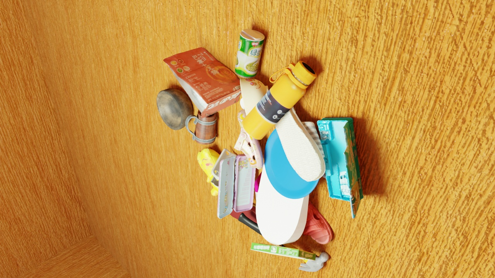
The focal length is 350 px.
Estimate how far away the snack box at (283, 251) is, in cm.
113.0
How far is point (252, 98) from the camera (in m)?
0.993
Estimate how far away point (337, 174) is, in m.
0.857
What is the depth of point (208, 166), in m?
1.297
